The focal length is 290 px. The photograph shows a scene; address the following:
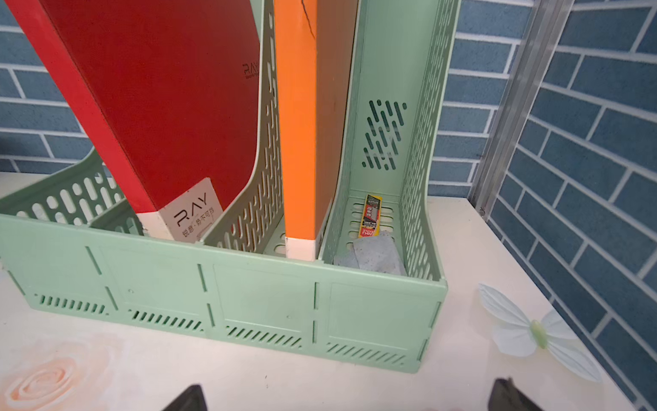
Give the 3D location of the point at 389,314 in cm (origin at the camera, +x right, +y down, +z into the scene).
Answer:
(4.3, 7.0, 19.3)

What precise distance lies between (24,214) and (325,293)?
0.261 metres

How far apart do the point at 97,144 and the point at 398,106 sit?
0.324 m

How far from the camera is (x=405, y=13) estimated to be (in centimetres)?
34.5

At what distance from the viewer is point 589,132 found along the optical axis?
0.328 meters

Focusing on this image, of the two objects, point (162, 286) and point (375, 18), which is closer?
point (162, 286)

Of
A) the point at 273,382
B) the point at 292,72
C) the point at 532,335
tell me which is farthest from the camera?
the point at 532,335

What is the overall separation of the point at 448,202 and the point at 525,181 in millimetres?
112

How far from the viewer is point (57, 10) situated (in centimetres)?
16.4

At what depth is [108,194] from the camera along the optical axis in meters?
0.315

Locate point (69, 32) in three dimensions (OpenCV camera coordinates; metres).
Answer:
(-0.140, -0.086, 0.167)

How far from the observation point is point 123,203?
0.997ft

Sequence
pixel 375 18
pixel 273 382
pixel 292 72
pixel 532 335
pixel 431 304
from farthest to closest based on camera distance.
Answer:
pixel 375 18
pixel 532 335
pixel 273 382
pixel 431 304
pixel 292 72

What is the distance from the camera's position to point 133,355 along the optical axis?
217 millimetres

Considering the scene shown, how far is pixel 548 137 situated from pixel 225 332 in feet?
1.485

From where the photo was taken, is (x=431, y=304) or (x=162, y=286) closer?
(x=431, y=304)

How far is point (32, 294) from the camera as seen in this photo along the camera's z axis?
0.786ft

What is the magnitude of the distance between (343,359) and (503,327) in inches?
6.38

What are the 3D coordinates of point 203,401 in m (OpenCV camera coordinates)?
(-0.041, 0.060, 0.091)

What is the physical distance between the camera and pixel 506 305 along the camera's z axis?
0.938ft

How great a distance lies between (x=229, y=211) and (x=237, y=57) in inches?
6.79

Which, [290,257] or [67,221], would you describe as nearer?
[290,257]

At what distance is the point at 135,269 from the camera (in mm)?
209
